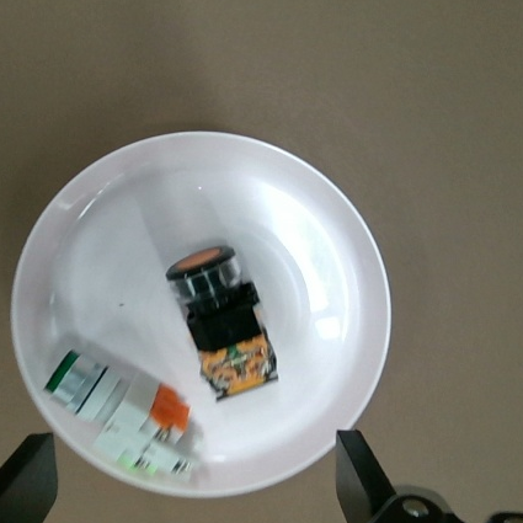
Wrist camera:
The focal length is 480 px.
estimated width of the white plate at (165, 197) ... 7.2 inches.
